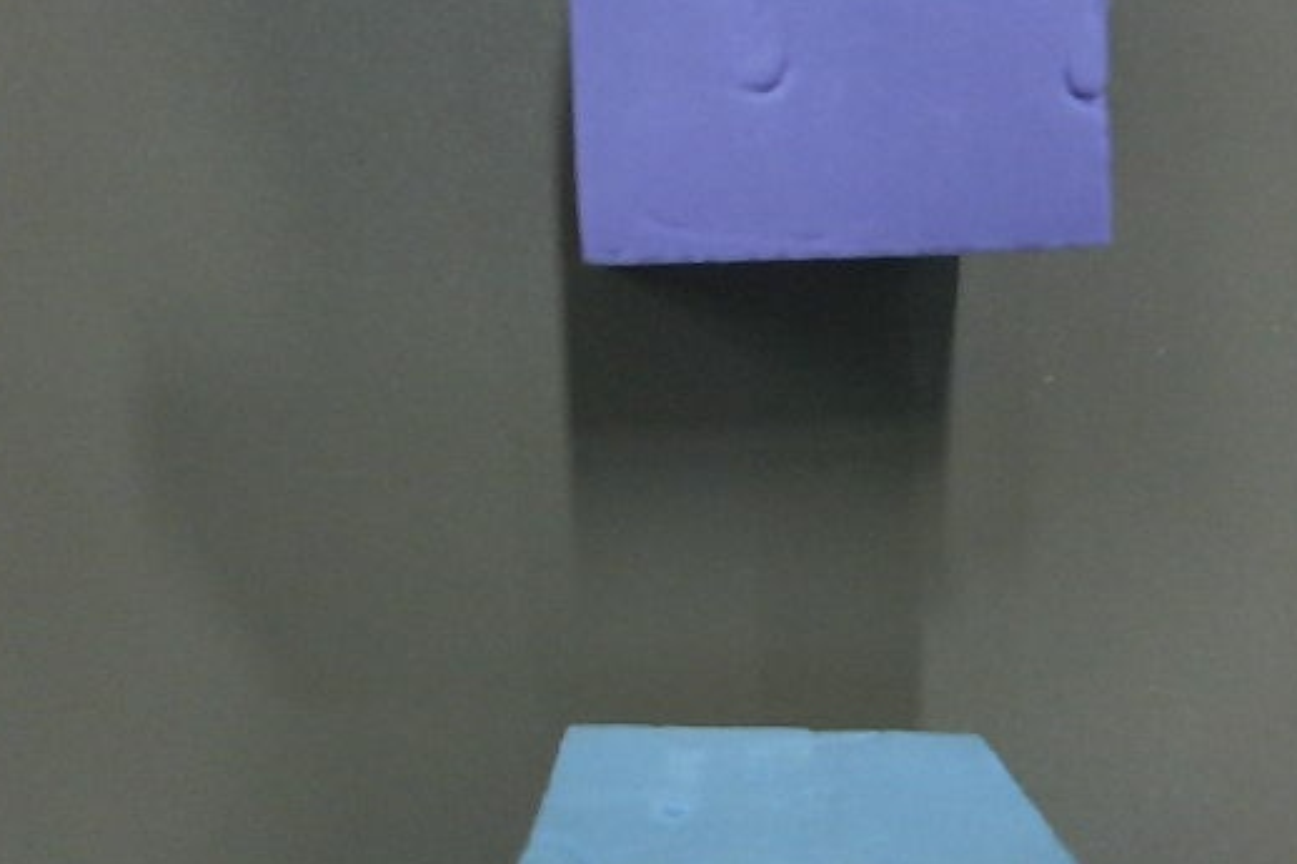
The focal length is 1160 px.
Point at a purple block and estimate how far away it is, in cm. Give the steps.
Pixel: (840, 11)
Edge pixels: (571, 19), (1104, 3)
Span in pixels = sqrt((1104 - 571)^2 + (19 - 3)^2) = 533 px
True span: about 6.0 cm
Depth = focal length * true span / span in pixels = 1160 * 6.0 / 533 = 13.1 cm
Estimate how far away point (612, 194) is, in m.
0.130
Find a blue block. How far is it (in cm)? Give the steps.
Pixel: (804, 850)
Edge pixels: (524, 848), (1065, 848)
Span in pixels = 1065 - 524 = 541 px
True span: about 5.7 cm
Depth = focal length * true span / span in pixels = 1160 * 5.7 / 541 = 12.2 cm
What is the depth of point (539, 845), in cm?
12.1
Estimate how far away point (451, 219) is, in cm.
18.7
